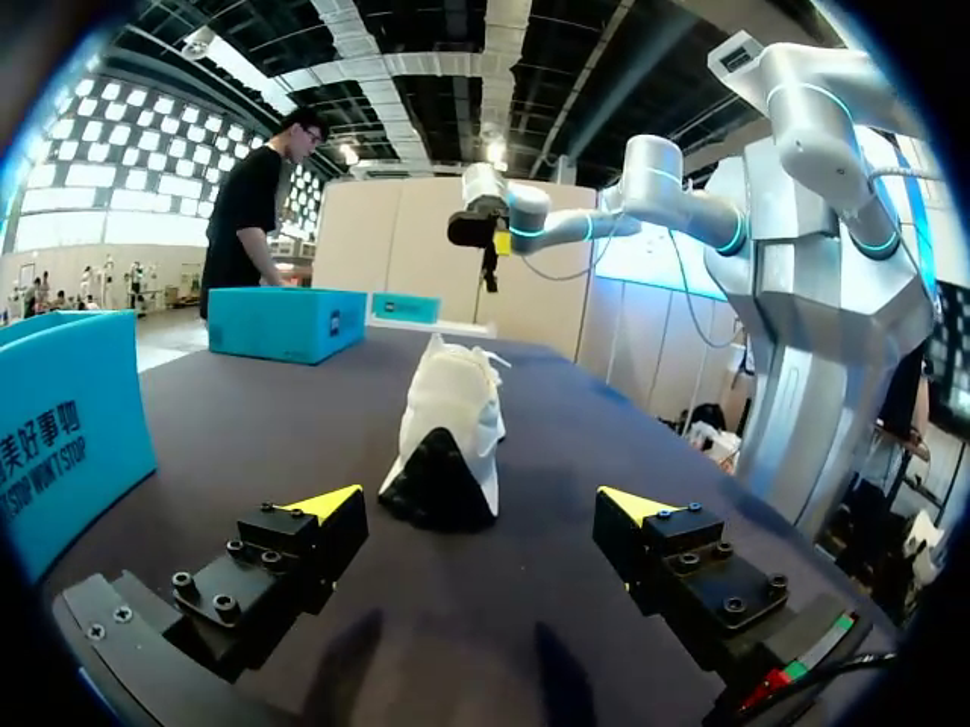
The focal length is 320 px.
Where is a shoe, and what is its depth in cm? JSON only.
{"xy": [440, 485], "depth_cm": 20.0}
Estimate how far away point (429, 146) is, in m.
5.271
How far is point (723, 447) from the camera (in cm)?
174.8
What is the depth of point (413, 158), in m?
5.274
